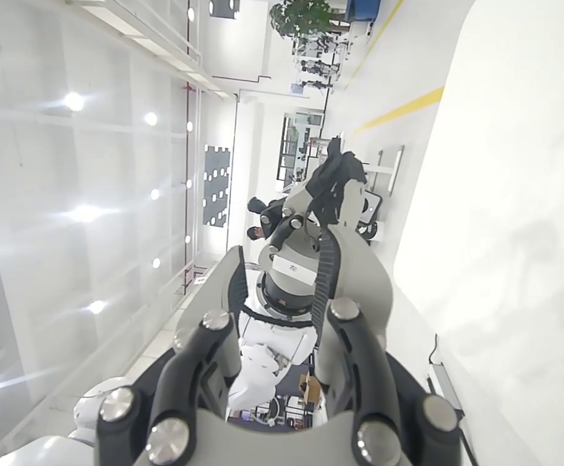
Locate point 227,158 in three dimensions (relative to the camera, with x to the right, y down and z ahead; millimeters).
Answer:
(-1535, -2076, 7851)

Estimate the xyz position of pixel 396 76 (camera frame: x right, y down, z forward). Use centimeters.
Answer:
(125.6, -171.4, 316.3)

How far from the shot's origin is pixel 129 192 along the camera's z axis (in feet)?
18.64

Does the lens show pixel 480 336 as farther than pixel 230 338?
Yes

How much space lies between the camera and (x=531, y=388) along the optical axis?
28.9cm

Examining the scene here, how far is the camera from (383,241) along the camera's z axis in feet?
9.17

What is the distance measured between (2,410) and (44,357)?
0.76 m

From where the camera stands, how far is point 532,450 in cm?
27.4

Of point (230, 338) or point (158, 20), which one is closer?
point (230, 338)

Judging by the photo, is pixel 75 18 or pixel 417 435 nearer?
pixel 417 435

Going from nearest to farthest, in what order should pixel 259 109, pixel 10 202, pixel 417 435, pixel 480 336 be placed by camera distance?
1. pixel 417 435
2. pixel 480 336
3. pixel 10 202
4. pixel 259 109

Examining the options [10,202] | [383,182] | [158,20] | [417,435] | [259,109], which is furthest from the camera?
[259,109]

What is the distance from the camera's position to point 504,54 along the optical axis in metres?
0.44

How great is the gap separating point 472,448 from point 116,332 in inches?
245.75

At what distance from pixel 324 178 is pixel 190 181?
26.704ft

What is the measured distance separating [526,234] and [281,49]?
26.350 feet

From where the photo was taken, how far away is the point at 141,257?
617.9cm

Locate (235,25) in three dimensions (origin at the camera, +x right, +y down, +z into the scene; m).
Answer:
(-1.150, -5.039, 6.976)

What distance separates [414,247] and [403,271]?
0.07 meters

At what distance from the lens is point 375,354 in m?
0.07

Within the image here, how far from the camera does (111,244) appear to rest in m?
5.35

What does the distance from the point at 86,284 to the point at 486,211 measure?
19.523ft

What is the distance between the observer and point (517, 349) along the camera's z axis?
0.31 m
